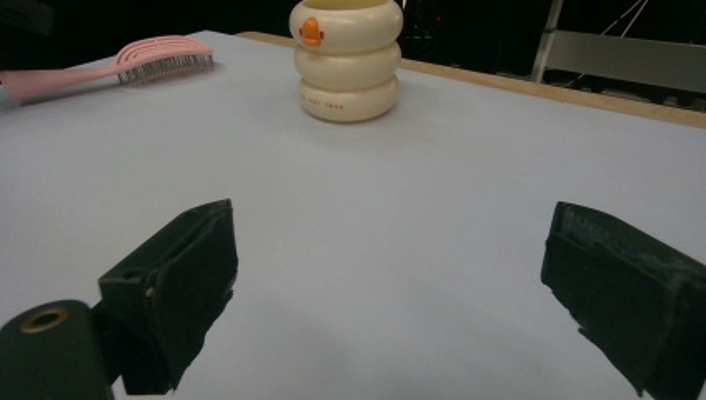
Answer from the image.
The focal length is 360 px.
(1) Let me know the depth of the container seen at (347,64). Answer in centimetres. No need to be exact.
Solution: 31
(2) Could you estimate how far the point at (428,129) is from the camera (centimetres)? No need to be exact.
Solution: 34
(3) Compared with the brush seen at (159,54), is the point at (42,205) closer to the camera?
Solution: Yes.
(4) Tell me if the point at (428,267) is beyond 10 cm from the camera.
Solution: Yes.
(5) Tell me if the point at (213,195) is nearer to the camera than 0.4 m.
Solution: Yes.
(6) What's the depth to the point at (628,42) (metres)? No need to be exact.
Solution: 1.35
